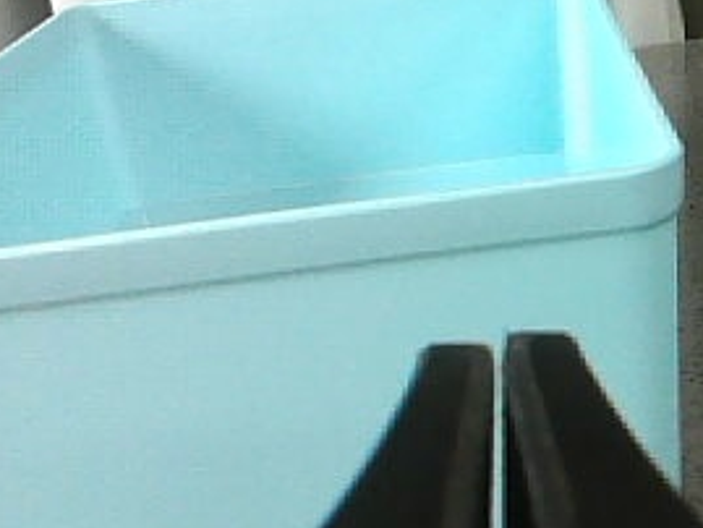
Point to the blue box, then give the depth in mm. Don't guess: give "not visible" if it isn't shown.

(210, 286), 304 millimetres

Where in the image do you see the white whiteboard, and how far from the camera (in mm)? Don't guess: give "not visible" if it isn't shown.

not visible

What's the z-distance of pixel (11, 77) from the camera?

Around 514 millimetres

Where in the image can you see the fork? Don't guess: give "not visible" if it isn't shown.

not visible

